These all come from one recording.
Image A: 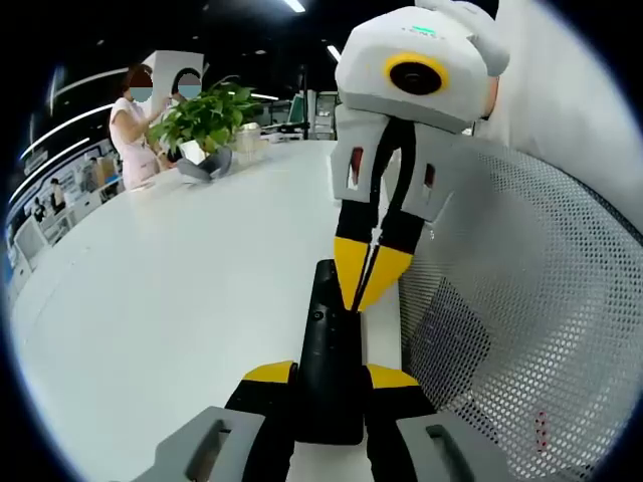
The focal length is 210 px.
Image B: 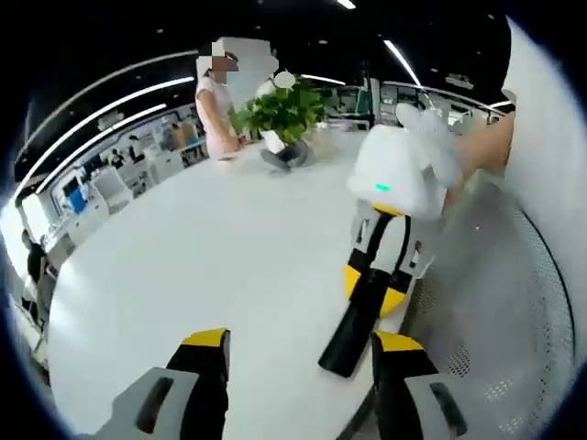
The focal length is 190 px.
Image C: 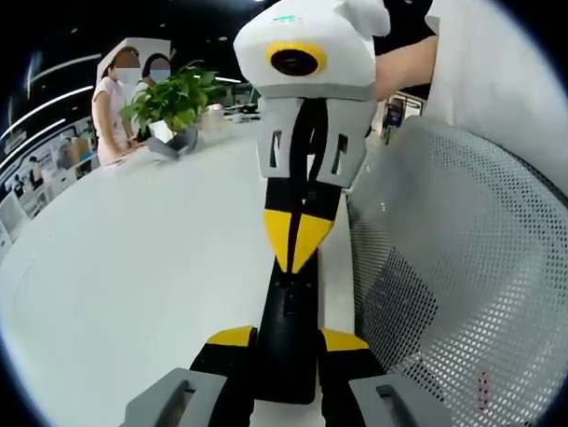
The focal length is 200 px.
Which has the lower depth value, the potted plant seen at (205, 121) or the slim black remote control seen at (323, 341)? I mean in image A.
slim black remote control
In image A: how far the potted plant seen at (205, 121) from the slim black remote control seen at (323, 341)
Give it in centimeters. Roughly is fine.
65
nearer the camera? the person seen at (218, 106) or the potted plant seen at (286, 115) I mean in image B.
potted plant
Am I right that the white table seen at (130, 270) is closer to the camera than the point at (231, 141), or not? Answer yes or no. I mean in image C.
yes
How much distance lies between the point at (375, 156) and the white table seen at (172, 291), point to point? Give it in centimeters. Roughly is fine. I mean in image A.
22
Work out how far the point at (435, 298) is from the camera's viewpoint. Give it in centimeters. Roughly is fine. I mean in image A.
19
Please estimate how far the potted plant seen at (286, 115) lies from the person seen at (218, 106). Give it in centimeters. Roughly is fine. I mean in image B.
68
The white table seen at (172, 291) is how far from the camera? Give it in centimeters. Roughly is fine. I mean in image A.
17
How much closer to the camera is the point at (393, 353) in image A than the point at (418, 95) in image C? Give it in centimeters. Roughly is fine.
405
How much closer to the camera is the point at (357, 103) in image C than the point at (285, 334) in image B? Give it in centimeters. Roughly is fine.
10
